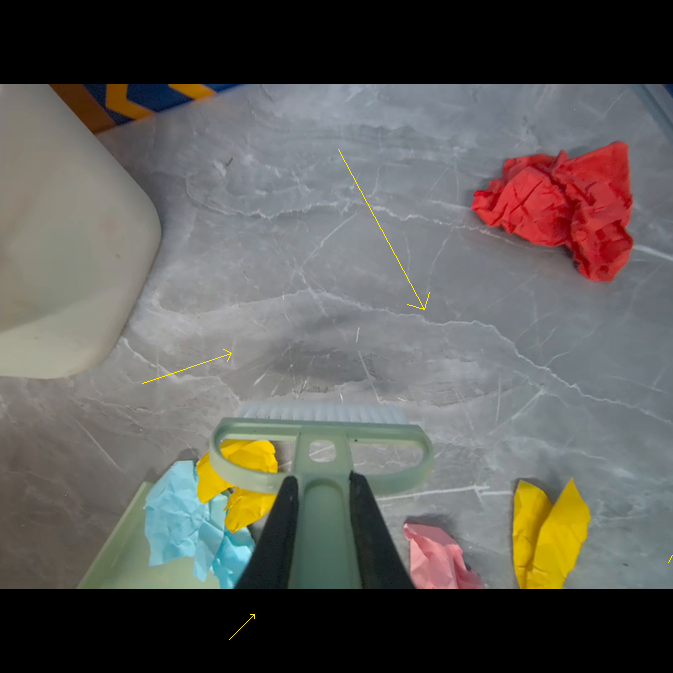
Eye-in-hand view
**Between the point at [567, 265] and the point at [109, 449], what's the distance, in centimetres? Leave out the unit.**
38.7

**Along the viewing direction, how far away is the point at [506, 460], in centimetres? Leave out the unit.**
19.6

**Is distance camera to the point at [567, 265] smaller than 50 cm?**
yes

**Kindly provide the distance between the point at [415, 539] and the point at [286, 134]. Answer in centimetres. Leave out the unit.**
34.6

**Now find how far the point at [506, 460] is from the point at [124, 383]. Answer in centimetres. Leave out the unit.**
30.2

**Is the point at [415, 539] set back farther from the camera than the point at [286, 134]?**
no

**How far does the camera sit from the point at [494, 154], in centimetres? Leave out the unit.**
25.3

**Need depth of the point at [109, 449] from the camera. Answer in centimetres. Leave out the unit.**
22.6

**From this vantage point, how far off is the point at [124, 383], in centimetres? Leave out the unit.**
23.9

